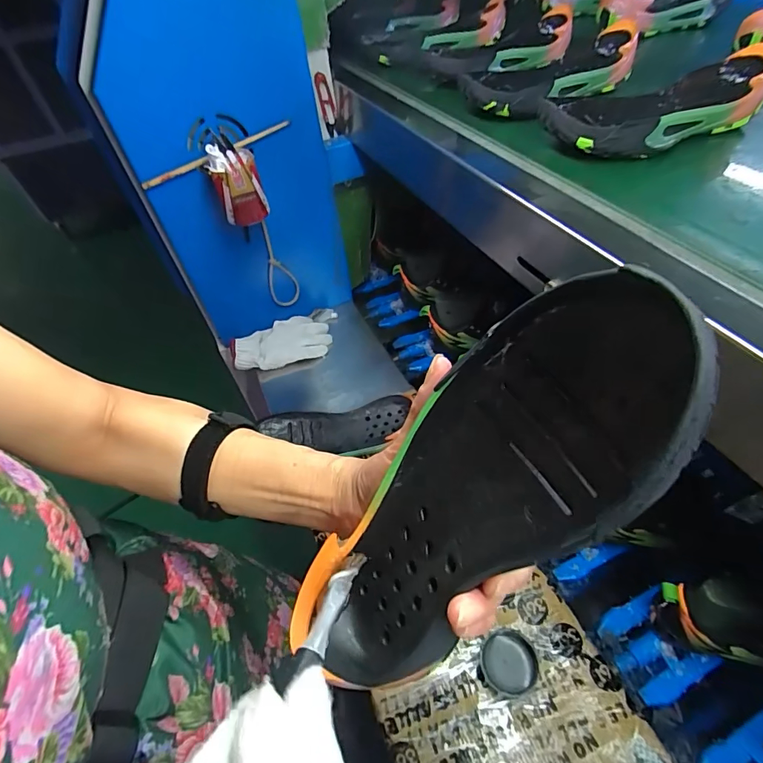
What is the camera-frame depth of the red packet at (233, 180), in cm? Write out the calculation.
Edge pixels: (216, 143), (243, 228)
Real size parallel to the image plane ≈ 13.1 cm
Apparent size = √((243 - 216)² + (228 - 143)²) = 89 px
Focal length ≈ 440 px
Distance = focal length × real size / apparent size = 440 × 13.1 / 89 = 64.8 cm
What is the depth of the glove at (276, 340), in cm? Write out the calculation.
Edge pixels: (232, 357), (329, 331)
Real size parallel to the image plane ≈ 19.1 cm
Apparent size = √((329 - 232)² + (357 - 331)²) = 100 px
Distance = focal length × real size / apparent size = 440 × 19.1 / 100 = 84.0 cm
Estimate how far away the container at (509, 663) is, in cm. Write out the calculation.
Edge pixels: (509, 629), (509, 697)
Real size parallel to the image plane ≈ 7.4 cm
Apparent size = 697 - 629 = 68 px
Distance = focal length × real size / apparent size = 440 × 7.4 / 68 = 47.9 cm
